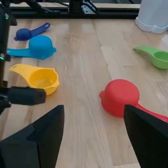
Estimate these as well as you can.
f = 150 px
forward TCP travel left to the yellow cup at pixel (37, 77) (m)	0.233
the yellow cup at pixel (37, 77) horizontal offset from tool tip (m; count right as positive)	-0.107
